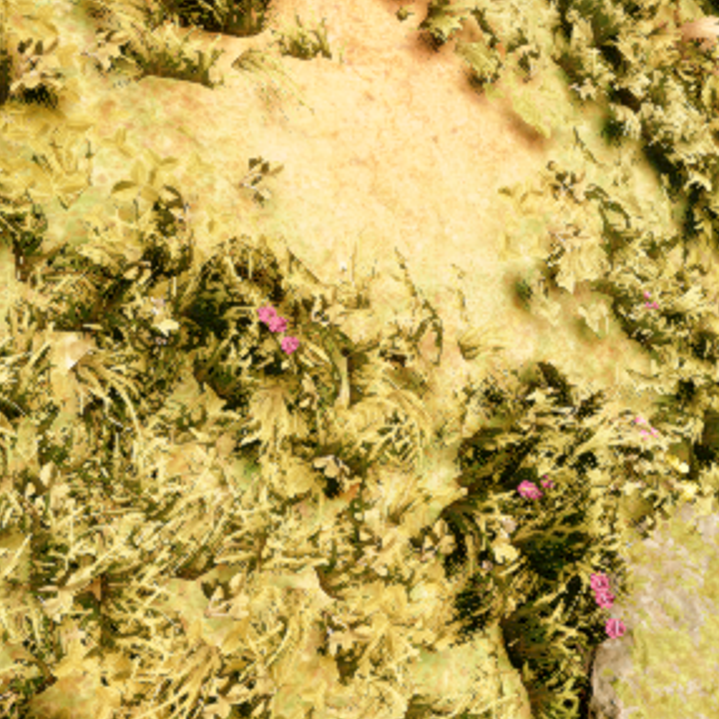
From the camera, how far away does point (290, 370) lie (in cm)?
271

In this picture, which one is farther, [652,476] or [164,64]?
[652,476]

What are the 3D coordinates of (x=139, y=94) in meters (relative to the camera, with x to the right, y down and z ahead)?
(-0.70, -0.88, 2.67)

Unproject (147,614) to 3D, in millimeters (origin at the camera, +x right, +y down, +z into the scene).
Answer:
(-562, 683, 2459)

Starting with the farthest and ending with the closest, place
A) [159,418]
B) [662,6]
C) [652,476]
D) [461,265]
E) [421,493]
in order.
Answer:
1. [662,6]
2. [652,476]
3. [461,265]
4. [421,493]
5. [159,418]

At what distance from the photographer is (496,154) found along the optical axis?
3.30m

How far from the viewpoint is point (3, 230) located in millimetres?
2468

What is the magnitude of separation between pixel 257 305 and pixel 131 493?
63 centimetres

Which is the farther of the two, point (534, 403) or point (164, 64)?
point (534, 403)

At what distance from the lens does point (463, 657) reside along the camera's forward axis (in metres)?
2.93

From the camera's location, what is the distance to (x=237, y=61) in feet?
9.29

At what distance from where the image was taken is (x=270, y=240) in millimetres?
2752

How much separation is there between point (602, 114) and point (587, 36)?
15.5 inches

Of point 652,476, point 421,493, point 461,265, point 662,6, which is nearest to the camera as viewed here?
point 421,493

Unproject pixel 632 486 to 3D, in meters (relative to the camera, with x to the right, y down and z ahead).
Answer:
(1.09, 0.49, 3.16)

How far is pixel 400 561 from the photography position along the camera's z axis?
2.82m

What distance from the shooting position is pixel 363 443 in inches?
112

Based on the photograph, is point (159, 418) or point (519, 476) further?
point (519, 476)

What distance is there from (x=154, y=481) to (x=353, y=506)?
2.18ft

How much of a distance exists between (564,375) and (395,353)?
753 mm

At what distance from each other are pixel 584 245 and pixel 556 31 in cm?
110

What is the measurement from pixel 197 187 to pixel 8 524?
3.65ft

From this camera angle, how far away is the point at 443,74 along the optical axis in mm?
3275
